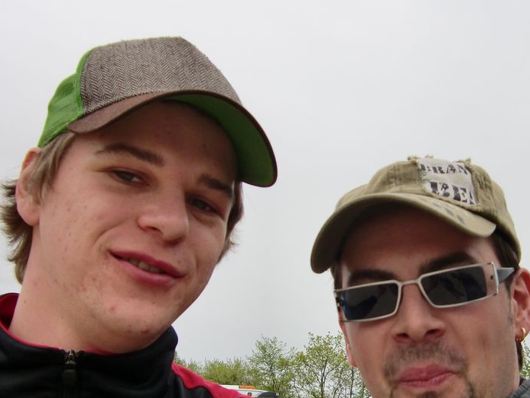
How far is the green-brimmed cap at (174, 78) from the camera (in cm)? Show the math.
Edge pixels: (42, 127), (278, 171)
True span ≈ 20.7 cm
Apparent span = √((278 − 42)² + (171 − 127)²) = 240 px
Focal length ≈ 790 px
Depth = focal length × true span / apparent span = 790 × 20.7 / 240 = 68.1 cm
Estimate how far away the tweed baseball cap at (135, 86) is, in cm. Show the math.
Edge pixels: (43, 125), (277, 167)
True span ≈ 20.6 cm
Apparent span = √((277 − 43)² + (167 − 125)²) = 238 px
Depth = focal length × true span / apparent span = 790 × 20.6 / 238 = 68.4 cm
